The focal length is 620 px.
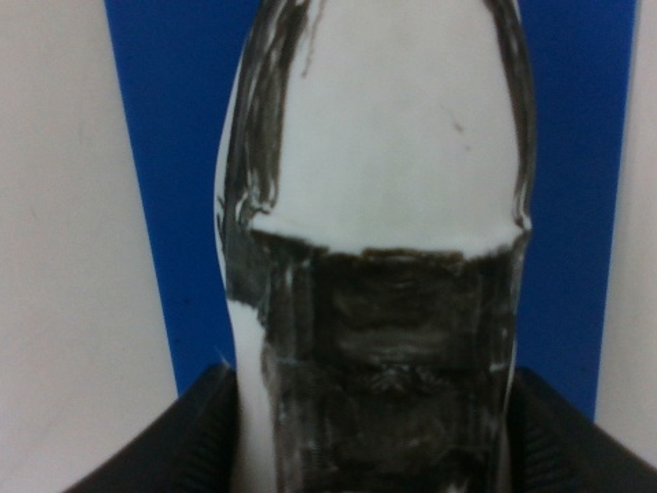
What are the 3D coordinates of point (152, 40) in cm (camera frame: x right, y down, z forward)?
(-3.8, -4.5, 13.5)

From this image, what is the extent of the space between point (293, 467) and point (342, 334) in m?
0.020

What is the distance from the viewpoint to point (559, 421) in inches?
3.67

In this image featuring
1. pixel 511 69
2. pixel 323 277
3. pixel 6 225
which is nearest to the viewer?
pixel 323 277

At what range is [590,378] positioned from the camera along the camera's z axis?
16.1cm

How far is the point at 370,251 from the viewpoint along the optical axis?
0.271 feet

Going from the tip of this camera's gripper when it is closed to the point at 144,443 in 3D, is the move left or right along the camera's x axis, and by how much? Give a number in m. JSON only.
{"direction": "left", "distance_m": 0.032}

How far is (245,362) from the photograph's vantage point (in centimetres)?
9.5

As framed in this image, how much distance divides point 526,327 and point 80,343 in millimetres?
113

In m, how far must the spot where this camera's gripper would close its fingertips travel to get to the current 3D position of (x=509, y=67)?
0.074

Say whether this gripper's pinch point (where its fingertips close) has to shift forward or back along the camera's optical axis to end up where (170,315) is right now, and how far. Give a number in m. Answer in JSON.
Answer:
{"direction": "forward", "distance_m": 0.037}

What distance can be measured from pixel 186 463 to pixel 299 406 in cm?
1.7

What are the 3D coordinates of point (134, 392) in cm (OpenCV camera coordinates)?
(-5.1, 3.8, 16.2)

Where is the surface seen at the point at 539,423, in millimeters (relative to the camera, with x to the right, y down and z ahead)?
(32, 27, 94)

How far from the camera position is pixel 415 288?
84 mm

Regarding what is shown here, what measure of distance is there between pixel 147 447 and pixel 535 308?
0.342 feet

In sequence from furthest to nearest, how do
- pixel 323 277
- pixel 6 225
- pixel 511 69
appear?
pixel 6 225 → pixel 511 69 → pixel 323 277

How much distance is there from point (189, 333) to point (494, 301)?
0.258ft

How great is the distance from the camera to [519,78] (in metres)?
0.127

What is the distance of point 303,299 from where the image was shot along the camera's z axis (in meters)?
0.084

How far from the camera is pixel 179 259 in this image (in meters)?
0.151

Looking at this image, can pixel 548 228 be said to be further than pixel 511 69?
Yes

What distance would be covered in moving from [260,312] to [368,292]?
0.052 feet

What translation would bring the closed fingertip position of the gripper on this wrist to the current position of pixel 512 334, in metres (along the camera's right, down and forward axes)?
(0.032, -0.014, 0.011)

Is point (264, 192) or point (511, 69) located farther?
point (511, 69)

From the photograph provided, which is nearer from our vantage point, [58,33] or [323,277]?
[323,277]

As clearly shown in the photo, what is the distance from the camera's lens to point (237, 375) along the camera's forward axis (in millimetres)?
104
